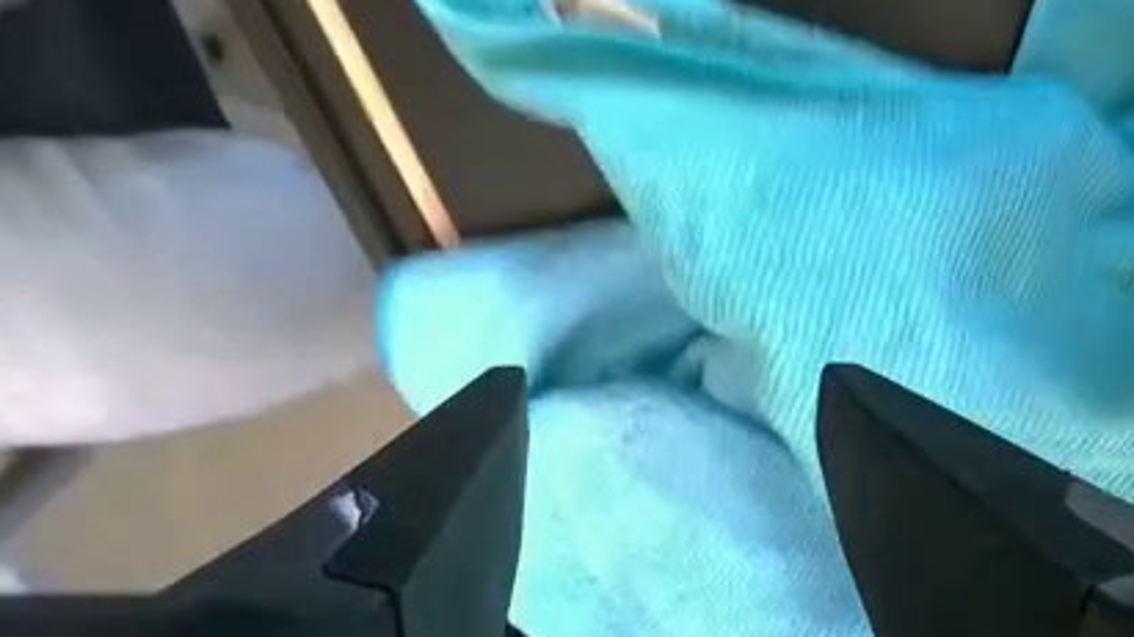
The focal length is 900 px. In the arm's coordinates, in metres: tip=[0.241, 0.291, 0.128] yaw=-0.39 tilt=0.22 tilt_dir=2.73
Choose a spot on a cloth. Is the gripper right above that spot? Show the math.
Cloth: at (1060, 235)
Spot straight below the gripper: (750, 217)
Gap right in the picture ~ 0.061 m
Gap up in the picture ~ -0.002 m
Picture right, in the arm's axes = (cos(yaw), sin(yaw)) = (cos(-0.39), sin(-0.39)) = (0.925, -0.380)
Picture up, in the arm's axes = (-sin(yaw), cos(yaw)) = (0.380, 0.925)
Move = gap right * picture right + gap up * picture up = 0.061 * (0.925, -0.380) + (-0.002) * (0.380, 0.925) = (0.056, -0.025) m
New position = tip + move = (0.241, 0.291) + (0.056, -0.025) = (0.297, 0.266) m
Length of the move = sqrt(0.056**2 + (-0.025)**2) = 0.061 m
Lined up (within 0.02 m)? 0.061 >= 0.02, so no
